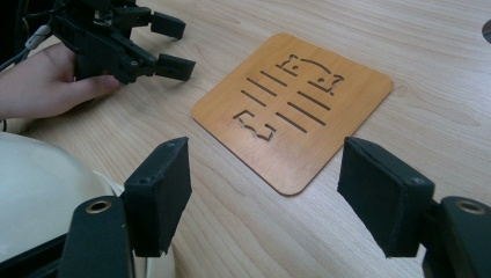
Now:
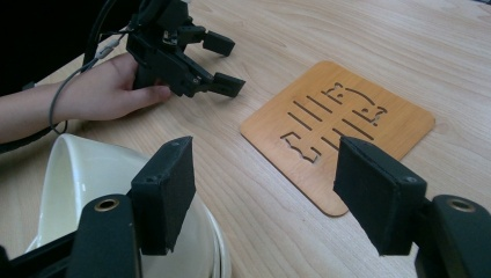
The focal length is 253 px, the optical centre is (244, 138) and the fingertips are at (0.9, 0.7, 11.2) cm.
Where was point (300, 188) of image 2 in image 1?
[254, 169]
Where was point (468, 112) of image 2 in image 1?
[426, 72]
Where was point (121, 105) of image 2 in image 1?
[60, 100]
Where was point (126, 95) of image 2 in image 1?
[66, 88]
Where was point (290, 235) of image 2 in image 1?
[244, 221]
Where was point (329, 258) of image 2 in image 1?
[286, 241]
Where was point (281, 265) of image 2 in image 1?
[235, 254]
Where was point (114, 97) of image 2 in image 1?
[51, 91]
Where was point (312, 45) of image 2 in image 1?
[266, 19]
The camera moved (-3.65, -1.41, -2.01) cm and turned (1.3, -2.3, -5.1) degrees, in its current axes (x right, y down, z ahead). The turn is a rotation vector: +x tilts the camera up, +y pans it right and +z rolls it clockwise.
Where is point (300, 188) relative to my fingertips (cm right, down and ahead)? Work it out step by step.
In image 1: (254, 169)
Lens distortion: small
With the camera's turn undone = (254, 169) rotated by (-1.3, 2.3, 5.1) degrees = (261, 176)
Parallax in x = 261 - 300 = -39 px
Pixels from centre = 261 - 244 = 17 px
Depth = (focal length * move right - pixels from centre * move ahead) / parallax = (253 * (-3.65) - 17 * (-2.01)) / (-39) = (-923.45 - (-34.17)) / (-39) = -889.28 / (-39) = 22.8 cm
Right of the camera = (x - centre x) * depth / focal length = (300 - 244) * 22.8 / 253 = 5.0 cm
Down from the camera = (y - centre y) * depth / focal length = (188 - 138) * 22.8 / 253 = 4.5 cm
Offset = (right, down, depth) - fingertips = (5.0, 4.5, 22.8) - (0.9, 0.7, 11.2) = (4.1, 3.8, 11.6) cm
Is that point where the fingertips would close? no
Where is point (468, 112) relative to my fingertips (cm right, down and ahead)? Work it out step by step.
In image 1: (426, 72)
Lens distortion: small
With the camera's turn undone = (426, 72) rotated by (-1.3, 2.3, 5.1) degrees = (446, 93)
Parallax in x = 446 - 468 = -22 px
Pixels from centre = 446 - 244 = 202 px
Depth = (focal length * move right - pixels from centre * move ahead) / parallax = (253 * (-3.65) - 202 * (-2.01)) / (-22) = (-923.45 - (-406.02)) / (-22) = -517.43 / (-22) = 23.5 cm
Right of the camera ~ 21.0 cm
Down from the camera ~ -2.4 cm
Offset = (right, down, depth) - fingertips = (21.0, -2.4, 23.5) - (0.9, 0.7, 11.2) = (20.1, -3.1, 12.3) cm
Is that point where the fingertips would close? no
